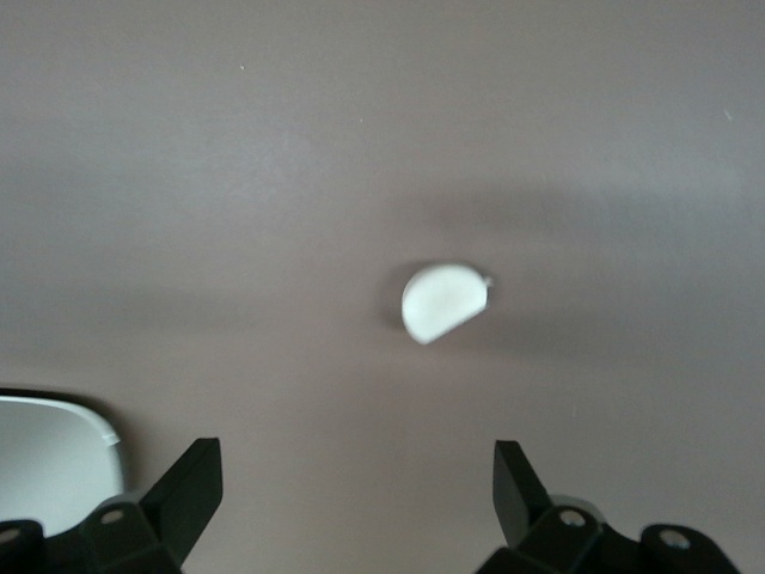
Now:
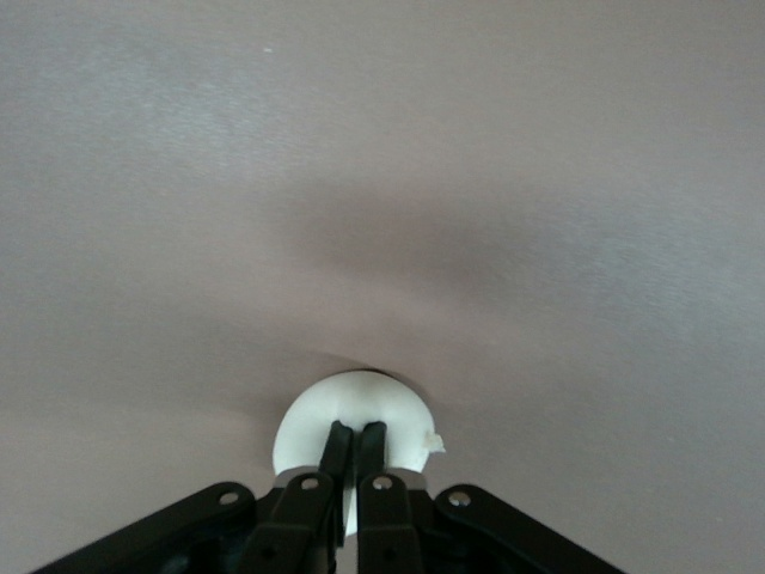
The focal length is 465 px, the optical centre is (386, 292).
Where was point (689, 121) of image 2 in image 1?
[566, 95]
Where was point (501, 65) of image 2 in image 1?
[467, 96]
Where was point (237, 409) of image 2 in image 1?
[380, 297]
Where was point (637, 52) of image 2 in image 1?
[530, 71]
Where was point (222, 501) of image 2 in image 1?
on the gripper
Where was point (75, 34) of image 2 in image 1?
[276, 137]
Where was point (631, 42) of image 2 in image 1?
[526, 68]
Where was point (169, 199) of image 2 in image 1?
[328, 199]
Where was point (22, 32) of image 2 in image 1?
[255, 144]
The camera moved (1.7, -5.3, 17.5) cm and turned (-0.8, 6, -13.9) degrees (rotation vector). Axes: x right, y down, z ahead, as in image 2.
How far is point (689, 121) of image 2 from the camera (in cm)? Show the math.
Match in image 1: (566, 95)
Lens distortion: small
Without the rotation = (566, 95) rotated by (0.8, -6, 13.9) degrees = (554, 137)
Parallax in x = 554 − 689 = -135 px
Pixels from centre = 554 − 386 = 168 px
Depth = (focal length × move right − pixels from centre × move ahead) ÷ parallax = (465 × 1.7 − 168 × 17.5) ÷ (-135) = (790.5 − 2940) ÷ (-135) = -2149.5 ÷ (-135) = 15.9 cm
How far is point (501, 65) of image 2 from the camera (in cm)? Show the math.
Match in image 1: (467, 96)
Lens distortion: small
Without the rotation = (467, 96) rotated by (0.8, -6, 13.9) degrees = (463, 111)
Parallax in y = 111 − 65 = 46 px
Pixels from centre = 111 − 292 = -181 px
Depth = (focal length × move down − pixels from centre × move ahead) ÷ parallax = (465 × (-5.3) − (-181) × 17.5) ÷ 46 = (-2464.5 − (-3167.5)) ÷ 46 = 703 ÷ 46 = 15.3 cm
